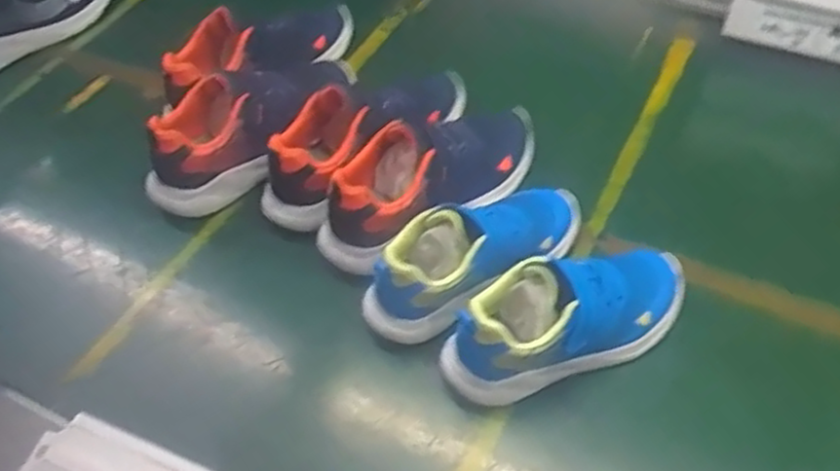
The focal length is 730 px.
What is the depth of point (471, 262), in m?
0.61
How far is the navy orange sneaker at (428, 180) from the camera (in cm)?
70.4
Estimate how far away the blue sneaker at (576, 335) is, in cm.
60.5
